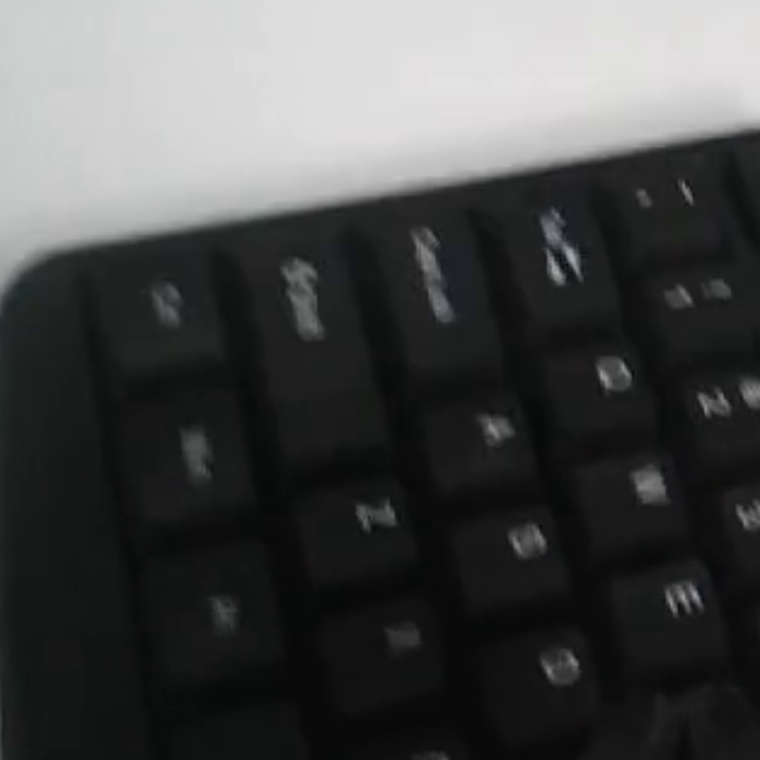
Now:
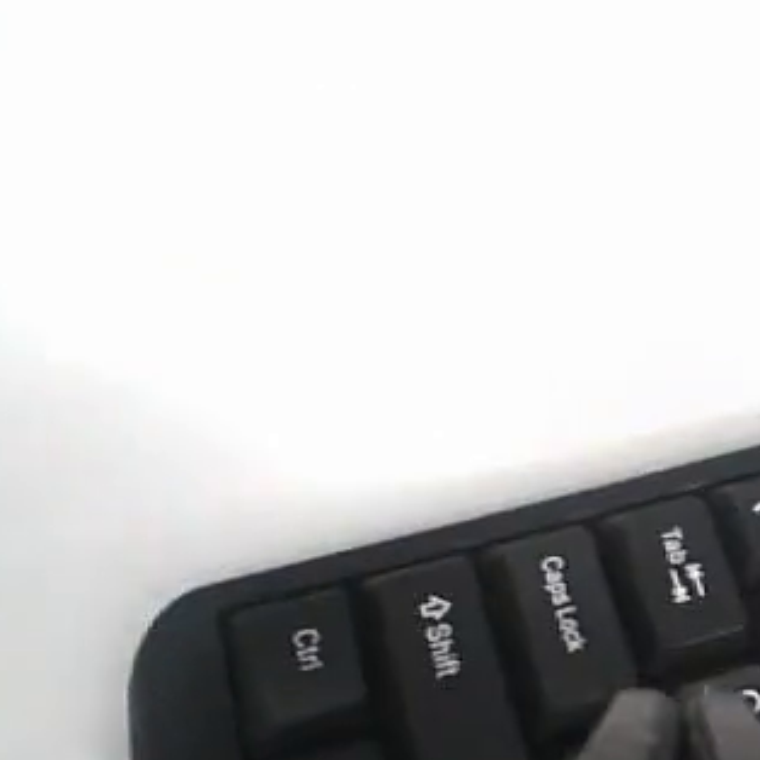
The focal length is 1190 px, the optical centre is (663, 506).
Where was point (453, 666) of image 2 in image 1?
[316, 329]
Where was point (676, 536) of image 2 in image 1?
[554, 218]
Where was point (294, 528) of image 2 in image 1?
[168, 218]
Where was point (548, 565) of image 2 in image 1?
[419, 240]
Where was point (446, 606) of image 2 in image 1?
[311, 272]
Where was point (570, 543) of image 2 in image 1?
[445, 224]
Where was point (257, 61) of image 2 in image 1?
out of view
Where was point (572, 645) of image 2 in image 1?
[441, 316]
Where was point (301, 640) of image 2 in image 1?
[160, 295]
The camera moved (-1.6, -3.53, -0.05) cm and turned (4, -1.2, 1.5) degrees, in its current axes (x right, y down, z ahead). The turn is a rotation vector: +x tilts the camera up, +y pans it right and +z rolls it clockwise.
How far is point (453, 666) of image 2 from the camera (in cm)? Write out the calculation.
In image 1: (316, 329)
Lens distortion: small
With the camera's turn undone = (316, 329) rotated by (-4, 1.2, -1.5) degrees = (342, 423)
Parallax in y = 423 - 666 = -243 px
Pixels from centre = 423 - 506 = -83 px
Depth = (focal length × move down - pixels from centre × move ahead) / parallax = (1190 × (-3.53) - (-83) × (-0.05)) / (-243) = (-4200.7 - 4.15) / (-243) = -4204.85 / (-243) = 17.3 cm
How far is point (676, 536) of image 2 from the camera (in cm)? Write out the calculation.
In image 1: (554, 218)
Lens distortion: small
With the camera's turn undone = (554, 218) rotated by (-4, 1.2, -1.5) degrees = (574, 308)
Parallax in y = 308 - 536 = -228 px
Pixels from centre = 308 - 506 = -198 px
Depth = (focal length × move down - pixels from centre × move ahead) / parallax = (1190 × (-3.53) - (-198) × (-0.05)) / (-228) = (-4200.7 - 9.9) / (-228) = -4210.6 / (-228) = 18.5 cm
